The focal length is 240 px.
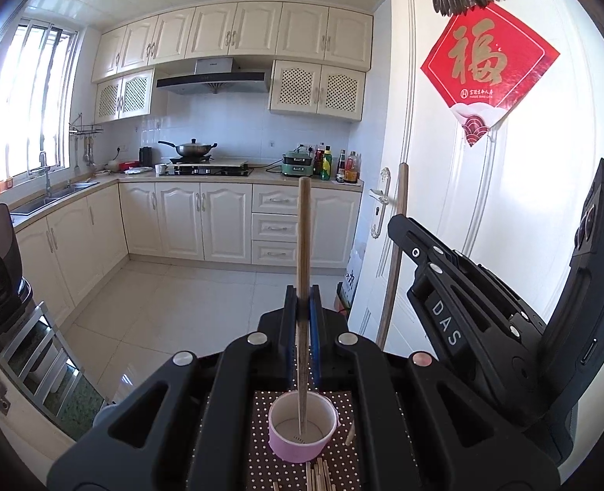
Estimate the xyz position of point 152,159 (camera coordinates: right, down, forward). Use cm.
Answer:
(-144.4, -80.2, 187.2)

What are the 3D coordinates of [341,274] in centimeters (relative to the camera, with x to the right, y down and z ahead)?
(32.6, 24.0, 198.5)

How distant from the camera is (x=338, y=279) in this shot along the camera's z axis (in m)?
1.948

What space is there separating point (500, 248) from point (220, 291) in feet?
5.409

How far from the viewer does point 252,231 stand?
177.1cm

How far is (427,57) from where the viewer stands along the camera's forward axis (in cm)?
43.5

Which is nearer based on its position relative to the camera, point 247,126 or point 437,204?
point 437,204

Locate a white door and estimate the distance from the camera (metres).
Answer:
[495,206], 0.348 metres

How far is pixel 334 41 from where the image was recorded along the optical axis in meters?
1.306

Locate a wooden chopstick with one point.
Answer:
(303, 241)

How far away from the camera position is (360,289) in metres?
0.927

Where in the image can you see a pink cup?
(303, 430)

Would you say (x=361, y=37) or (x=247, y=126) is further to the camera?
(x=247, y=126)

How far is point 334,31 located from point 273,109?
82.3cm

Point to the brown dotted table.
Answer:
(262, 451)

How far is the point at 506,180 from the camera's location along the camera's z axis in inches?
12.30

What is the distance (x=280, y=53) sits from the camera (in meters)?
1.332

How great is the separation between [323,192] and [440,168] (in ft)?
3.990

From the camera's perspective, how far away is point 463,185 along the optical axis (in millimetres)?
426

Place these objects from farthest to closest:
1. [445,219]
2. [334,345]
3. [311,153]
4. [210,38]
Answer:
[311,153] > [210,38] > [445,219] > [334,345]

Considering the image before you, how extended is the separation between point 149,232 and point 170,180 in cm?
49.8
